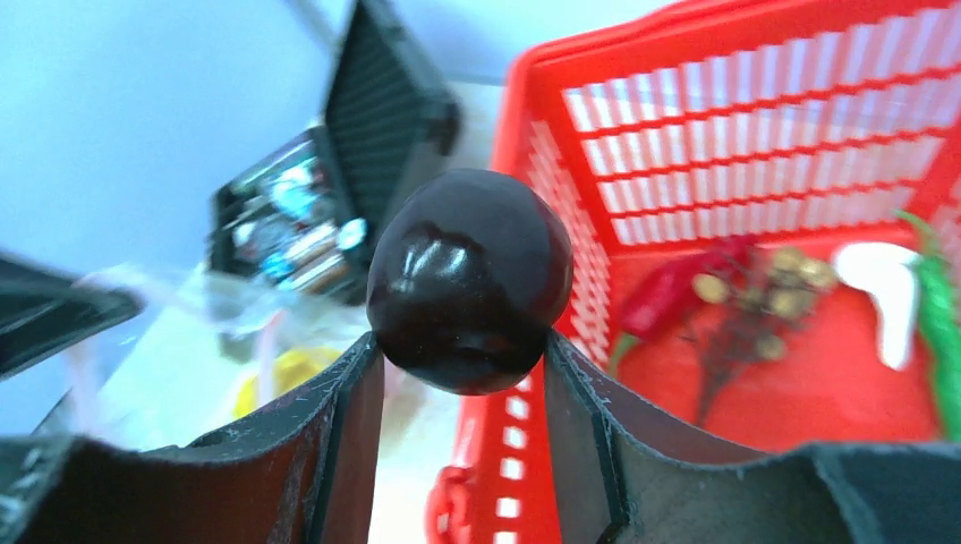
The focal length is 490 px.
Moving the red chilli pepper at (662, 300) and the dark maroon round fruit at (468, 283) only sideways so that one eclipses the other as seen from the camera, which does the eclipsing, the dark maroon round fruit at (468, 283) or the red chilli pepper at (662, 300)?
Answer: The dark maroon round fruit
If the red chilli pepper at (662, 300) is going to bump into the dark maroon round fruit at (468, 283) by moving sideways, it has to move which way in the picture, left or right?
Answer: Left
Would sliding the red chilli pepper at (662, 300) a little leftward in the image bring it nearer to the dark maroon round fruit at (468, 283)?
Answer: Yes
If a torch held at the camera lights two identical objects, which ends up lit more strongly, the dark maroon round fruit at (468, 283) or the red chilli pepper at (662, 300)?
Answer: The dark maroon round fruit
